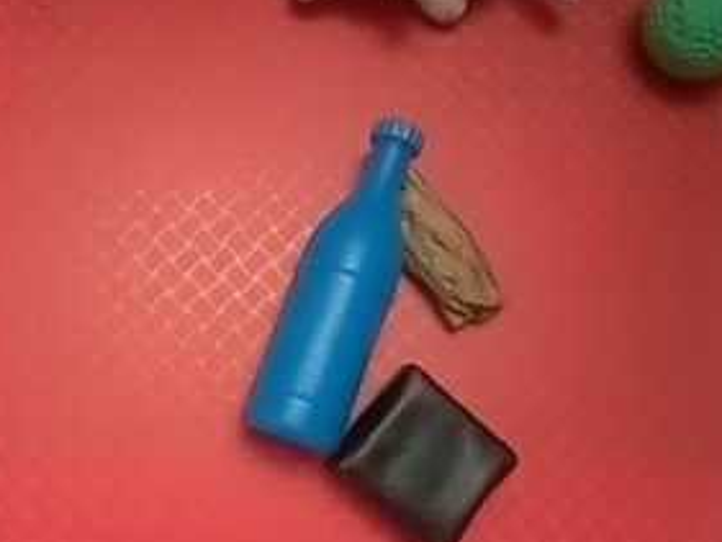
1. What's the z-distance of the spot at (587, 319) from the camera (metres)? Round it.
Approximately 0.31 metres.
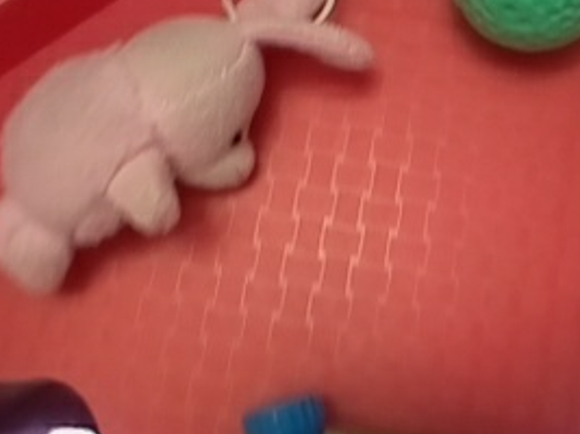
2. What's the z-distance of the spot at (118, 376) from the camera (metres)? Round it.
Approximately 0.18 metres.
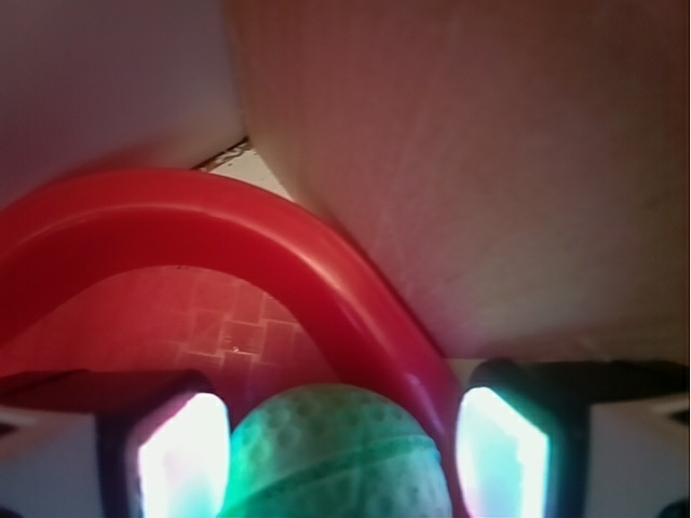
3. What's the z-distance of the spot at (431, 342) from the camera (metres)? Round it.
Approximately 0.07 metres.
